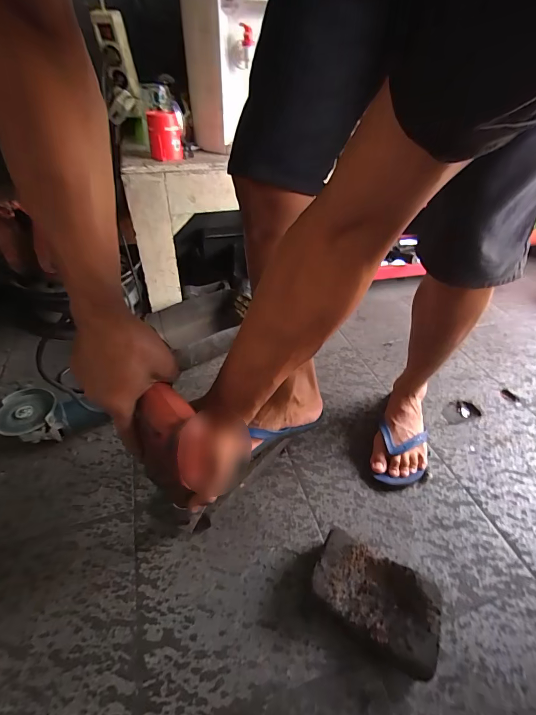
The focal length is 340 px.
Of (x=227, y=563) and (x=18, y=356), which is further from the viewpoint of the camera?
(x=18, y=356)

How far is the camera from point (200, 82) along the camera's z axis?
0.78 metres

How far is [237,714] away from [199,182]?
35.44 inches

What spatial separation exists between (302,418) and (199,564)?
298 millimetres

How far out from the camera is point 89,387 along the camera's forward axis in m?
0.33

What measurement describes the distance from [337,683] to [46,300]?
106.9cm

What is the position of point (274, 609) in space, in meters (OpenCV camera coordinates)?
(0.009, 0.370, 0.501)

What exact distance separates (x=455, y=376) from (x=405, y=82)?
0.72 metres

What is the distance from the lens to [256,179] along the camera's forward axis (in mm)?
397

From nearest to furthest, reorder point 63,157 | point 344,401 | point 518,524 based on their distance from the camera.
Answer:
point 63,157, point 518,524, point 344,401

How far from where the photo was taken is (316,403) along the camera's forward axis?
2.180 feet

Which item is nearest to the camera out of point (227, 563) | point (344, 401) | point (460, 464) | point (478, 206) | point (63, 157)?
point (63, 157)

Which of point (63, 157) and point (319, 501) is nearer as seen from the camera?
point (63, 157)

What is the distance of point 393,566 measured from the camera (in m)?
0.51

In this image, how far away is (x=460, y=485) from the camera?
660 millimetres

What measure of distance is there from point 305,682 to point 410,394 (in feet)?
1.58

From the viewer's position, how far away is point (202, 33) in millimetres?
717

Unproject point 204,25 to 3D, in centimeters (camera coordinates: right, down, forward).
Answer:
(-13.0, -68.5, 70.4)

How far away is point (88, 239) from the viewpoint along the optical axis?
0.981 ft

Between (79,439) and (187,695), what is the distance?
18.41 inches

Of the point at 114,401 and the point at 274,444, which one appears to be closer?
the point at 114,401

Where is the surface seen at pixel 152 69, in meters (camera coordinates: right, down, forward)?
(-0.295, -0.736, 0.873)

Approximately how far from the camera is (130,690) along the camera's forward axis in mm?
429
